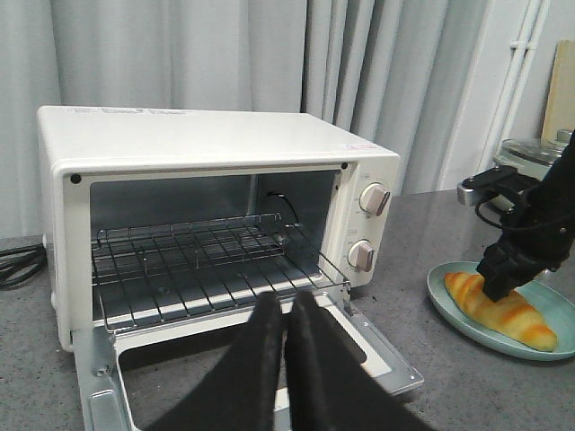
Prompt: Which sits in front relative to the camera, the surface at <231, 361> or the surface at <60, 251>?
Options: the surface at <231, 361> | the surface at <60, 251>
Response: the surface at <231, 361>

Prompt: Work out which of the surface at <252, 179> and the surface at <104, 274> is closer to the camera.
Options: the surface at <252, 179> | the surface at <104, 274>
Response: the surface at <104, 274>

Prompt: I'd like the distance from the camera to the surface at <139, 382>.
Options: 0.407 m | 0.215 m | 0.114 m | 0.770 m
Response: 0.407 m

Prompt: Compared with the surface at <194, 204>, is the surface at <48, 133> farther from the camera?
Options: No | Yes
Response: No

